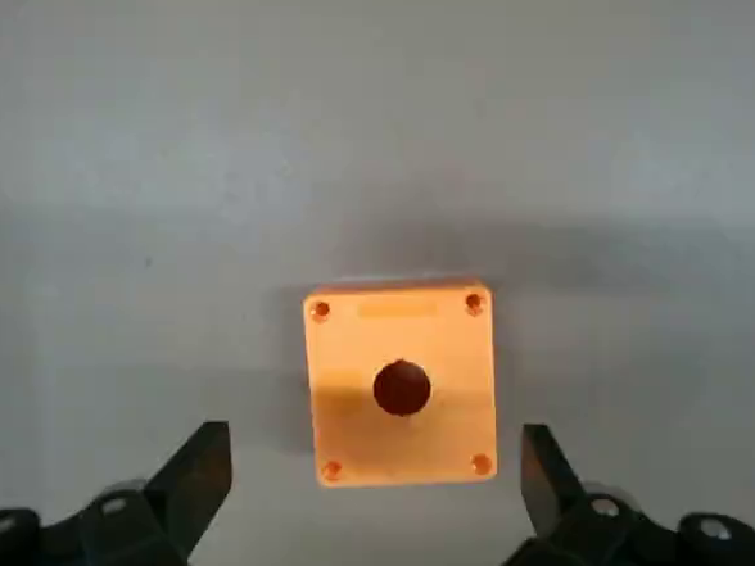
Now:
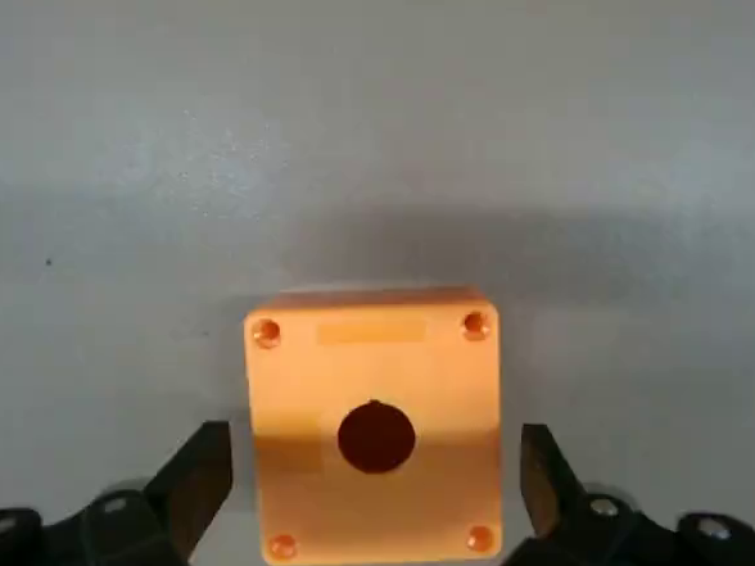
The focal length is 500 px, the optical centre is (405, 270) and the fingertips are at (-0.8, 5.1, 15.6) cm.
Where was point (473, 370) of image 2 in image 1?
[472, 336]
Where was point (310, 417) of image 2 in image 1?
[353, 373]
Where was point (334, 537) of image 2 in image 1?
[370, 463]
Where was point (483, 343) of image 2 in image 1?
[480, 316]
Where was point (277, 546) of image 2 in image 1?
[328, 471]
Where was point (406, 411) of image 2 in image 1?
[424, 367]
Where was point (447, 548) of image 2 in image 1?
[455, 472]
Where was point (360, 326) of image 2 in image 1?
[389, 304]
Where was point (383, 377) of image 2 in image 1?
[406, 342]
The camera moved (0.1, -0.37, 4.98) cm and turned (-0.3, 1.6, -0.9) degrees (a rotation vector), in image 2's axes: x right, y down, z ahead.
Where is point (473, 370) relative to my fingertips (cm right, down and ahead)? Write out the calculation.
In image 1: (472, 336)
Lens distortion: small
Corrected for the turn = (472, 336) rotated by (0.3, -1.6, 0.9) degrees = (457, 334)
Parallax in y = 334 - 370 = -36 px
Pixels from centre = 334 - 270 = 64 px
Depth = (focal length * move down - pixels from centre * move ahead) / parallax = (500 * (-0.37) - 64 * 4.98) / (-36) = (-185 - 318.72) / (-36) = -503.72 / (-36) = 14.0 cm
Right of the camera = (x - centre x) * depth / focal length = (473 - 405) * 14.0 / 500 = 1.9 cm
Down from the camera = (y - centre y) * depth / focal length = (370 - 270) * 14.0 / 500 = 2.8 cm
From the fingertips = (right, down, depth) - fingertips = (1.9, 2.8, 14.0) - (-0.8, 5.1, 15.6) = (2.7, -2.3, -1.6) cm
Would the fingertips close on that exact spot? no
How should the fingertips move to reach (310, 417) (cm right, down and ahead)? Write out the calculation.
In image 1: (353, 373)
Lens distortion: small
Corrected for the turn = (353, 373) rotated by (0.3, -1.6, 0.9) degrees = (337, 370)
Parallax in y = 370 - 417 = -47 px
Pixels from centre = 370 - 270 = 100 px
Depth = (focal length * move down - pixels from centre * move ahead) / parallax = (500 * (-0.37) - 100 * 4.98) / (-47) = (-185 - 498) / (-47) = -683 / (-47) = 14.5 cm
Right of the camera = (x - centre x) * depth / focal length = (310 - 405) * 14.5 / 500 = -2.8 cm
Down from the camera = (y - centre y) * depth / focal length = (417 - 270) * 14.5 / 500 = 4.3 cm
From the fingertips = (right, down, depth) - fingertips = (-2.8, 4.3, 14.5) - (-0.8, 5.1, 15.6) = (-2.0, -0.8, -1.1) cm
Would the fingertips close on that exact spot? yes
